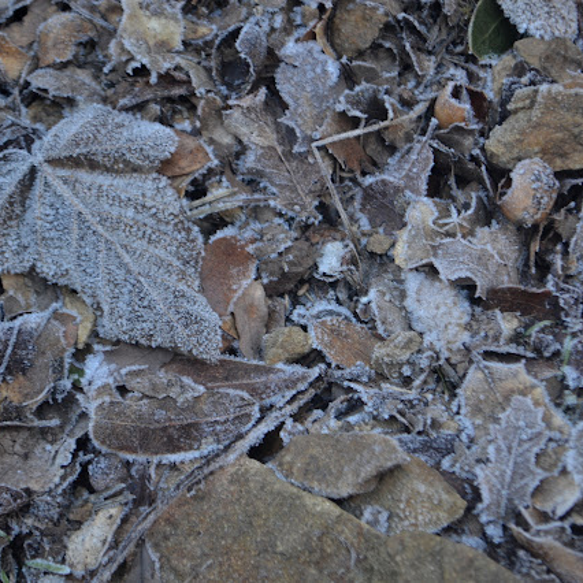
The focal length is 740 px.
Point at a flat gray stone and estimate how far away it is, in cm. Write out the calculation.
Location: (338, 463)
Edge pixels: (273, 467), (408, 457)
Size in pixels = √((408 - 273)² + (467 - 457)²) = 135 px
True size ≈ 4.4 cm
Distance from the camera = focal length × true size / size in pixels = 740 × 4.4 / 135 = 24.1 cm
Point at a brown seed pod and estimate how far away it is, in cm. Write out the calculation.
Location: (530, 193)
Edge pixels: (519, 225), (541, 160)
Size in pixels = √((541 - 519)² + (225 - 160)²) = 69 px
True size ≈ 2.5 cm
Distance from the camera = focal length × true size / size in pixels = 740 × 2.5 / 69 = 26.8 cm
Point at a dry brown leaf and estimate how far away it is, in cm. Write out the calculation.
Location: (173, 424)
Edge pixels: (91, 433), (257, 416)
Size in pixels = √((257 - 91)² + (433 - 416)²) = 167 px
True size ≈ 5.9 cm
Distance from the camera = focal length × true size / size in pixels = 740 × 5.9 / 167 = 26.1 cm
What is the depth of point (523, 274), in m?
0.276
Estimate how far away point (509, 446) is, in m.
0.240
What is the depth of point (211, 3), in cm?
31.8
